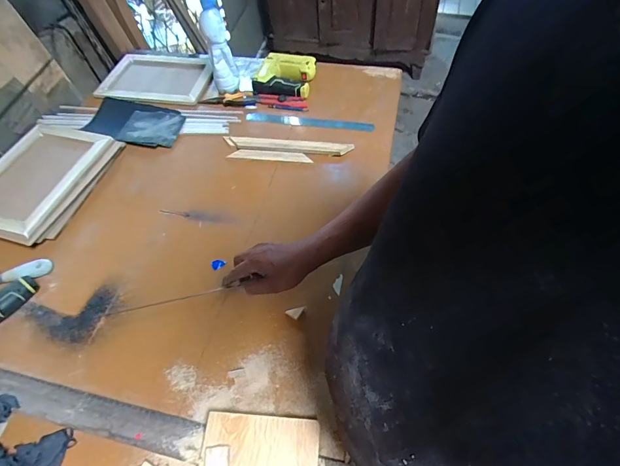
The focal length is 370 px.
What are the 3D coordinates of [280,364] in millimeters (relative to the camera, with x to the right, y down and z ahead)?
(-47, 208, 580)

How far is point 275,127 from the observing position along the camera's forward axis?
0.906 meters

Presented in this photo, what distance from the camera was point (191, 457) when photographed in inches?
19.57

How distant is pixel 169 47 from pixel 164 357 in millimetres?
1770

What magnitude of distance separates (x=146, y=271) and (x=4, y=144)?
52.9cm

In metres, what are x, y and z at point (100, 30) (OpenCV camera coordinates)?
(-0.652, -0.630, 1.136)

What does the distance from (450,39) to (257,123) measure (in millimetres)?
2138

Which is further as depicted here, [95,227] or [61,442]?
[95,227]

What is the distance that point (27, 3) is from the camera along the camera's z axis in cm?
100.3

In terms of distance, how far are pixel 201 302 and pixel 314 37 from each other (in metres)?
1.993

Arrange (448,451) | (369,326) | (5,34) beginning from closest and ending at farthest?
(448,451), (369,326), (5,34)

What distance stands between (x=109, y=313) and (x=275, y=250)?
0.331 meters

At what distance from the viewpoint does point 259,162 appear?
2.739ft

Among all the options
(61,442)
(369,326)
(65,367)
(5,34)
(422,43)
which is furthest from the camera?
(422,43)

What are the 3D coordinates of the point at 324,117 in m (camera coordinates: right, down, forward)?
(0.036, -0.294, 0.931)

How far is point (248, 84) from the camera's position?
96.4 centimetres

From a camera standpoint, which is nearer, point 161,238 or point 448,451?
point 448,451

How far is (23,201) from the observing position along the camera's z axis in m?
0.754

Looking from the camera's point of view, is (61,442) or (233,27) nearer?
(61,442)

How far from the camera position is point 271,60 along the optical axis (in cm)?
99.8

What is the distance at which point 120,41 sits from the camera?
4.019 ft

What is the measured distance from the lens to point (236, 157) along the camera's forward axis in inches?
33.36

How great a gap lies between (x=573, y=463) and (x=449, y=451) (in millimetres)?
79
